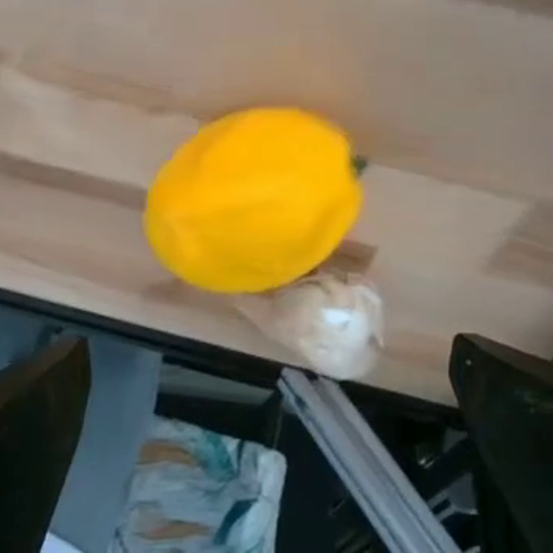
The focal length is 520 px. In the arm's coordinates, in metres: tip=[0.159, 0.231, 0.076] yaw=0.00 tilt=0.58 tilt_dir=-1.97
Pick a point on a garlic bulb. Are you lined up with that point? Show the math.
Garlic bulb: at (333, 322)
Going straight down, the gripper lands at: (318, 199)
Error right in the image ≈ 0.012 m
Error up in the image ≈ -0.058 m
Image right, in the arm's axes = (cos(yaw), sin(yaw)) = (cos(0.00), sin(0.00)) = (1.000, 0.000)
Image up, in the arm's axes = (-sin(yaw), cos(yaw)) = (0.000, 1.000)
Move = error right × image right + error up × image up = 0.012 × (1.000, 0.000) + (-0.058) × (0.000, 1.000) = (0.012, -0.058) m
Target = tip + move = (0.159, 0.231) + (0.012, -0.058) = (0.171, 0.173) m
Distance to move = √(0.012² + (-0.058)²) = 0.059 m
Lined up (within 0.02 m)? 0.059 ≥ 0.02, so no
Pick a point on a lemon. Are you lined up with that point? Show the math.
Lemon: at (254, 200)
Going straight down, the gripper lands at: (318, 199)
Error right in the image ≈ -0.017 m
Error up in the image ≈ 0.000 m
Image right, in the arm's axes = (cos(yaw), sin(yaw)) = (cos(0.00), sin(0.00)) = (1.000, 0.000)
Image up, in the arm's axes = (-sin(yaw), cos(yaw)) = (0.000, 1.000)
Move = error right × image right + error up × image up = -0.017 × (1.000, 0.000) + 0.000 × (0.000, 1.000) = (-0.017, 0.000) m
Target = tip + move = (0.159, 0.231) + (-0.017, 0.000) = (0.142, 0.231) m
Distance to move = √((-0.017)² + 0.000²) = 0.017 m
Lined up (within 0.02 m)? 0.017 < 0.02, so yes
